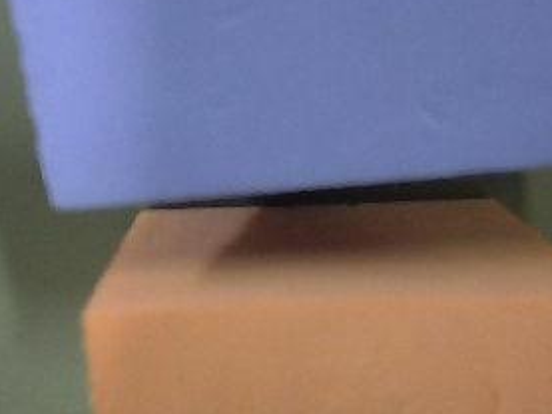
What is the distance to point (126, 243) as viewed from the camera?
0.440ft

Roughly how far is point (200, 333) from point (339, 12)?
0.04 metres

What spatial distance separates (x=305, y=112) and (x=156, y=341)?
3.1 cm

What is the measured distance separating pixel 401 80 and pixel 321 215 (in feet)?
0.18

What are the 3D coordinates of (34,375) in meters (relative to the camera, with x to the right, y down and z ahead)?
(-0.046, 0.032, 0.177)

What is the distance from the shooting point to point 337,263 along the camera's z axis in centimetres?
12.1

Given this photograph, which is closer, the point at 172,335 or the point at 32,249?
the point at 172,335

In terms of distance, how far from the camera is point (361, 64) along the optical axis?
97 mm

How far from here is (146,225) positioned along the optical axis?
0.15 metres

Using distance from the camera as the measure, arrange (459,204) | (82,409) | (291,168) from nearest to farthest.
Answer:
(291,168)
(459,204)
(82,409)

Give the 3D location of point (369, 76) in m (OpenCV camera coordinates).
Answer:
(0.010, -0.014, 0.098)

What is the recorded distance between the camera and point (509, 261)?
0.395 ft

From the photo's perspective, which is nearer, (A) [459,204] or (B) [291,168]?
(B) [291,168]

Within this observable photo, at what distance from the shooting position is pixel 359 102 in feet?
0.32

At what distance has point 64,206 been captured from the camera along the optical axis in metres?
0.10

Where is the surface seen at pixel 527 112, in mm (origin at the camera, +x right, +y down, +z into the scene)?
(27, -10, 99)

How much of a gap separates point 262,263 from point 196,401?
0.02 metres

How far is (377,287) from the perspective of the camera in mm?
110

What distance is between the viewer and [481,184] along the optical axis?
165 millimetres

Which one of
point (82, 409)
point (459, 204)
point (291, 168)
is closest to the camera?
point (291, 168)

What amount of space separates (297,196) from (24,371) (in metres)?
0.06

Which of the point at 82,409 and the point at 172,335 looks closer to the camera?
the point at 172,335
